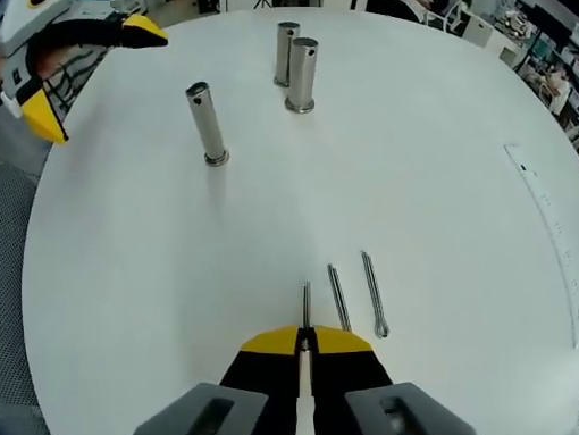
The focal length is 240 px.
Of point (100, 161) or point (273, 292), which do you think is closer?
point (273, 292)

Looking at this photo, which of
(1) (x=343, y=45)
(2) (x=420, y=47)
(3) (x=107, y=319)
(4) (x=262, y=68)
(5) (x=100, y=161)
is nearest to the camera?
(3) (x=107, y=319)

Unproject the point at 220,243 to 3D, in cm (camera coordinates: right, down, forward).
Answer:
(-4.2, 1.6, 14.3)

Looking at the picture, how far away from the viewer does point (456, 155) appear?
18.9cm

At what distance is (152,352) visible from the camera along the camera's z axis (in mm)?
110

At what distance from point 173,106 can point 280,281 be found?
19.5 cm

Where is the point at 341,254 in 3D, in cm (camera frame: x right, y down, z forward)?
(3.1, 2.3, 14.3)

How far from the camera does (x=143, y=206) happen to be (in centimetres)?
15.2

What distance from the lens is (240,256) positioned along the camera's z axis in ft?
0.460

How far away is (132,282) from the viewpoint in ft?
0.419

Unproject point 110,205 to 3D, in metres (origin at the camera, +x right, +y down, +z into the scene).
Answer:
(-0.141, -0.010, 0.151)

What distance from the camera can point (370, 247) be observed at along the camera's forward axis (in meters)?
0.145

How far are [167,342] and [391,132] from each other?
9.24 inches

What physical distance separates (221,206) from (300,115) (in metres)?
0.105

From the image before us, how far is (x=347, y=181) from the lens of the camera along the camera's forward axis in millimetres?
167

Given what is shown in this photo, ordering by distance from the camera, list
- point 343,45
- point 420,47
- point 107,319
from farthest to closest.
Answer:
1. point 420,47
2. point 343,45
3. point 107,319

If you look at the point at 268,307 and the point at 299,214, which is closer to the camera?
the point at 268,307

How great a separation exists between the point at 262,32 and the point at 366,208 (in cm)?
31.7

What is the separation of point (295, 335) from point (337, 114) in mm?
181

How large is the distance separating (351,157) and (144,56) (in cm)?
35.8

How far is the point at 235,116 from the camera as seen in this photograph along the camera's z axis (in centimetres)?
19.2

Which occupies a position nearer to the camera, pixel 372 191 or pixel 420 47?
pixel 372 191

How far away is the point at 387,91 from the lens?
0.224 meters
